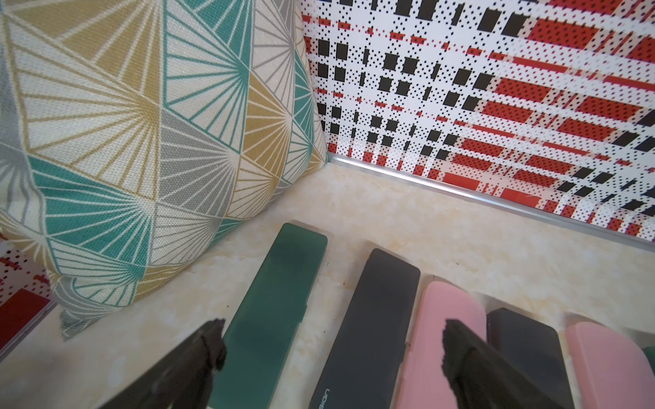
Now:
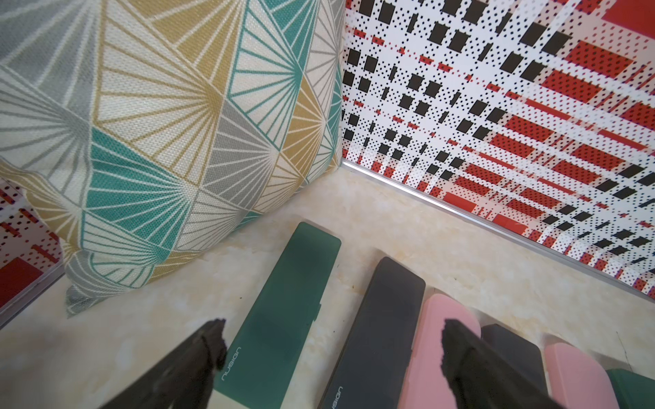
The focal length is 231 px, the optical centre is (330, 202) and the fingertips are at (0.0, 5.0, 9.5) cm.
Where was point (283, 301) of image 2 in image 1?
[267, 306]
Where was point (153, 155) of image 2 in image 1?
[97, 174]
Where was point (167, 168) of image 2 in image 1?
[116, 186]
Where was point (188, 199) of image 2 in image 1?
[148, 214]
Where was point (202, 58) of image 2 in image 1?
[126, 70]
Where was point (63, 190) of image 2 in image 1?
[22, 220]
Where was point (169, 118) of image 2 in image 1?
[104, 136]
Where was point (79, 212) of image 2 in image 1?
[43, 239]
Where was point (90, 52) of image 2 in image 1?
[5, 82]
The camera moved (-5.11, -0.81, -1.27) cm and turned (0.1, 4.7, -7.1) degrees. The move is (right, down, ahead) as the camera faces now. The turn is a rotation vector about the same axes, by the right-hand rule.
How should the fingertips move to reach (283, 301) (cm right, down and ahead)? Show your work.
Match in image 1: (267, 306)
Lens distortion: small
With the camera's turn undone = (267, 306) rotated by (-0.1, -4.7, 7.1) degrees = (233, 299)
Parallax in x = 233 - 283 = -50 px
Pixels from centre = 233 - 330 = -97 px
Depth = (focal length * move right - pixels from centre * move ahead) / parallax = (231 * (-5.11) - (-97) * (-1.27)) / (-50) = (-1180.41 - 123.19) / (-50) = -1303.6 / (-50) = 26.1 cm
Right of the camera ≈ -5.3 cm
Down from the camera ≈ 10.6 cm
From the fingertips = (right, down, depth) - fingertips = (-5.3, 10.6, 26.1) - (0.0, 5.0, 9.5) = (-5.3, 5.6, 16.6) cm
Would the fingertips close on that exact spot? no
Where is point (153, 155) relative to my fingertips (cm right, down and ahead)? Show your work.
Match in image 1: (97, 174)
Lens distortion: small
With the camera's turn undone = (97, 174) rotated by (-0.1, -4.7, 7.1) degrees = (61, 139)
Parallax in x = 61 - 153 = -92 px
Pixels from centre = 61 - 330 = -269 px
Depth = (focal length * move right - pixels from centre * move ahead) / parallax = (231 * (-5.11) - (-269) * (-1.27)) / (-92) = (-1180.41 - 341.63) / (-92) = -1522.04 / (-92) = 16.5 cm
Right of the camera ≈ -12.8 cm
Down from the camera ≈ -3.1 cm
From the fingertips = (right, down, depth) - fingertips = (-12.8, -3.1, 16.5) - (0.0, 5.0, 9.5) = (-12.8, -8.1, 7.0) cm
Would the fingertips close on that exact spot? no
